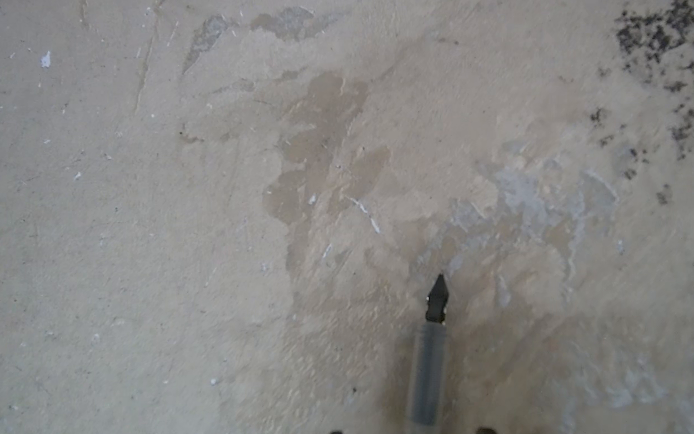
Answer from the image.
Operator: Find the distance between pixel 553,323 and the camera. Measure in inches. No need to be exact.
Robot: roughly 4 inches
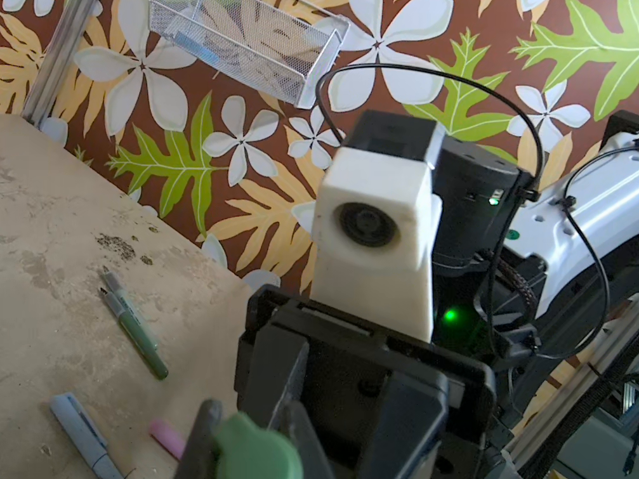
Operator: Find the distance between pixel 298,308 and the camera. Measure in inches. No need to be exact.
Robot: roughly 8 inches
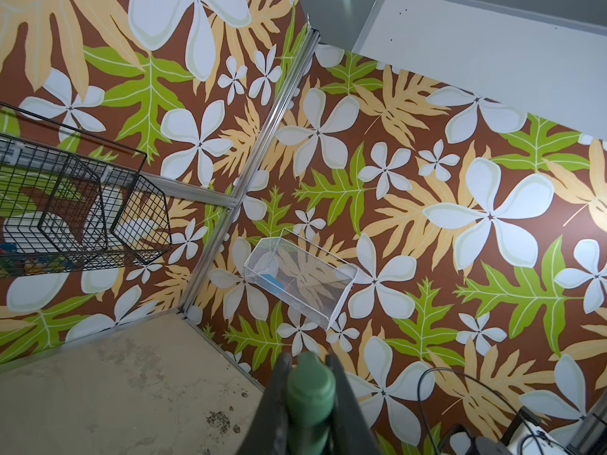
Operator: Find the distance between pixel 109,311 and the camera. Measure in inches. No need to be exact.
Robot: roughly 25 inches
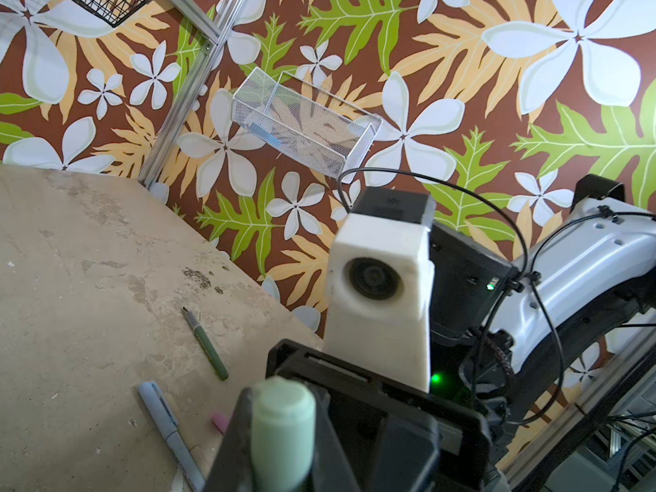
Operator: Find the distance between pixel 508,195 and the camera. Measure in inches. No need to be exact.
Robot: roughly 26 inches
